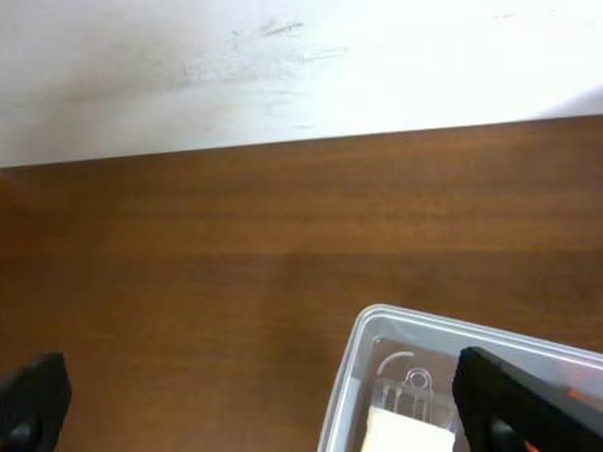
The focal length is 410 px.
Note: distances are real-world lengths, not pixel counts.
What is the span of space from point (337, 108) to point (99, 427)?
442mm

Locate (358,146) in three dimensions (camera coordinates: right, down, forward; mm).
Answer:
(68, -96, 501)

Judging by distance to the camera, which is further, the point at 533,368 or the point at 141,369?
the point at 141,369

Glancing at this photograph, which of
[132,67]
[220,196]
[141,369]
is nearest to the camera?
[132,67]

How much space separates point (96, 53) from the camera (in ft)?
1.300

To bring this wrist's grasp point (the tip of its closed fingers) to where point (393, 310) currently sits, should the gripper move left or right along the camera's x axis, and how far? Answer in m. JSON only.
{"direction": "right", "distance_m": 0.100}

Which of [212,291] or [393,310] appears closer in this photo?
[393,310]

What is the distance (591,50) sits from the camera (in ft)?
1.241

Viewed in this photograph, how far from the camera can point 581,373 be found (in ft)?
1.189

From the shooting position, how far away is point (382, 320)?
1.357 feet

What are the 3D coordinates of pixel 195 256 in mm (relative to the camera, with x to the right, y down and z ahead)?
(-129, 37, 486)

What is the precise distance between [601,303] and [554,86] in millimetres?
210

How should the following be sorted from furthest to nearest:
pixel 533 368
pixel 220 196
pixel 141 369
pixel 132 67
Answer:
pixel 220 196
pixel 141 369
pixel 132 67
pixel 533 368

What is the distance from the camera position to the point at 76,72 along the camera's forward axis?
0.421m

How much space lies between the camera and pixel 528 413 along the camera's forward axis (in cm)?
7.4

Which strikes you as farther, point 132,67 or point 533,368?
point 132,67

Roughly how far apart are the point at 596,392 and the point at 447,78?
0.307 m

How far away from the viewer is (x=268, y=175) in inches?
20.13

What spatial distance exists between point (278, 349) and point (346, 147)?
9.87 inches

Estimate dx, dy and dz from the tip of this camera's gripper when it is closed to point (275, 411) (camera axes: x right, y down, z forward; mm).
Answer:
(-16, 149, 305)

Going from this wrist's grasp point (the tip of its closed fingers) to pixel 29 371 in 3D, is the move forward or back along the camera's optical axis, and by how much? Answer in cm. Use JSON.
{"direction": "back", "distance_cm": 1.8}

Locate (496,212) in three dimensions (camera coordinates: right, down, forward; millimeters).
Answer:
(199, -14, 435)

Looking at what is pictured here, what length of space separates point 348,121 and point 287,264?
0.183 metres

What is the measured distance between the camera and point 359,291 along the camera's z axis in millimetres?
431

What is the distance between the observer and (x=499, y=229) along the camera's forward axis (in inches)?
16.86

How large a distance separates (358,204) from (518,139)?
0.184 m

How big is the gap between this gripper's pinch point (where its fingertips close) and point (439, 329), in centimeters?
34.2
